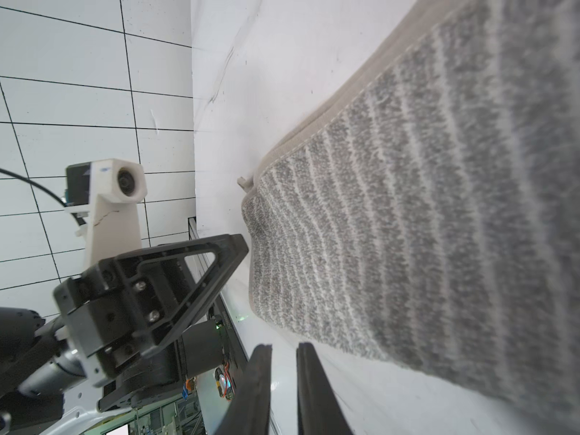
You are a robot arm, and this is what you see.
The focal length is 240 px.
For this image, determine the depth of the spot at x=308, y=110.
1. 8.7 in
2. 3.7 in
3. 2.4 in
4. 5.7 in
4
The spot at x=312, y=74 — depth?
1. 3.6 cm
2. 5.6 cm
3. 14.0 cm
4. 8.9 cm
3
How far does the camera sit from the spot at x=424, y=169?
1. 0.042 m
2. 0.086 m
2
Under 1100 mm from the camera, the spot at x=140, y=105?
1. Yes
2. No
1
